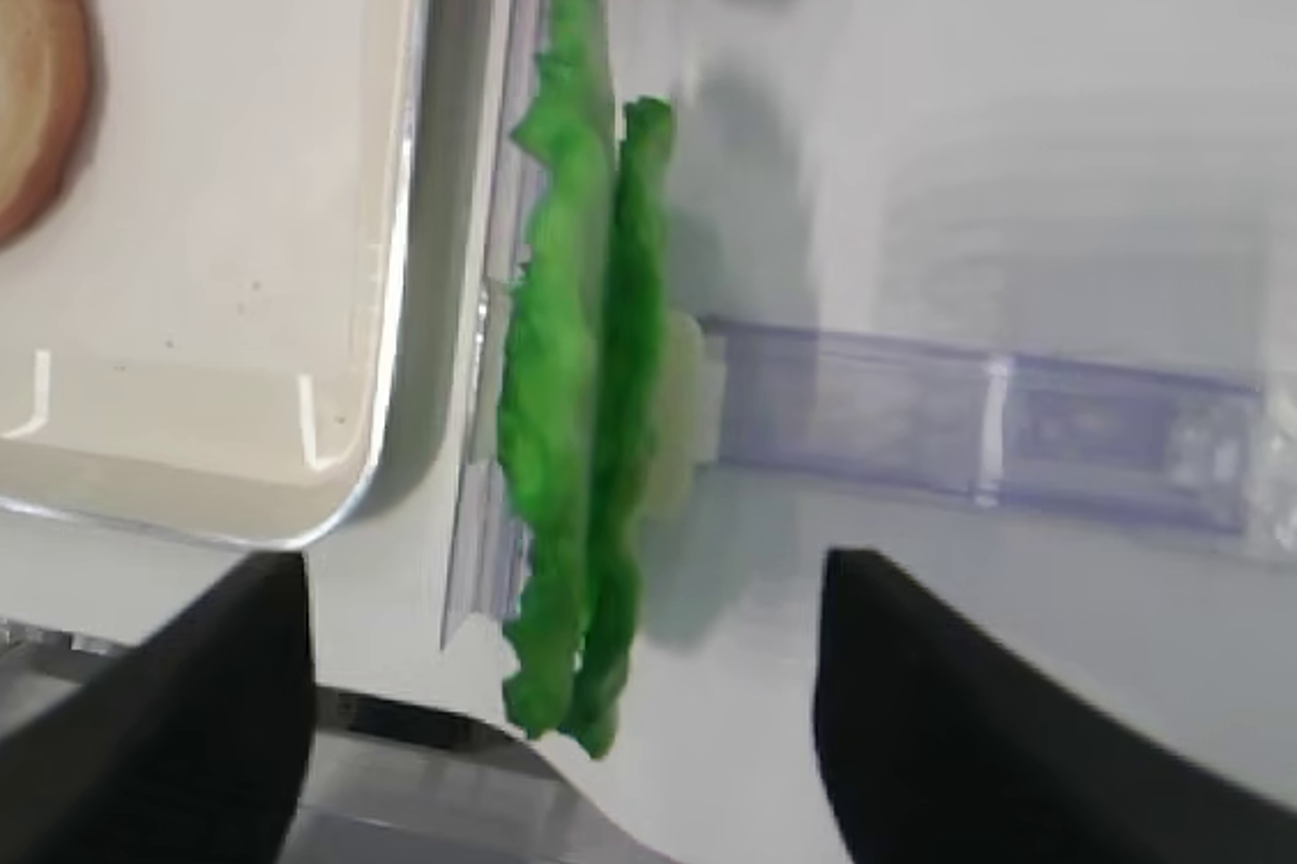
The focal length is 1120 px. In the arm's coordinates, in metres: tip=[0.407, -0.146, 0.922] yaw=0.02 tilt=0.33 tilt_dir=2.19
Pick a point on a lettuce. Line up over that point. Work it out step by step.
Lettuce: pixel (583, 372)
Spot straight below the gripper: (599, 563)
Offset right in the picture: about -0.001 m
Offset up in the picture: about 0.026 m
Picture right, in the arm's axes = (cos(yaw), sin(yaw)) = (cos(0.02), sin(0.02)) = (1.000, 0.020)
Picture up, in the arm's axes = (-sin(yaw), cos(yaw)) = (-0.020, 1.000)
Move = offset right * picture right + offset up * picture up = -0.001 * (1.000, 0.020) + 0.026 * (-0.020, 1.000) = (-0.002, 0.026) m
Target = tip + move = (0.407, -0.146) + (-0.002, 0.026) = (0.405, -0.120) m
Length of the move = sqrt((-0.002)^2 + 0.026^2) = 0.026 m
Lined up before moving (within 0.02 m)? 0.026 >= 0.02, so no
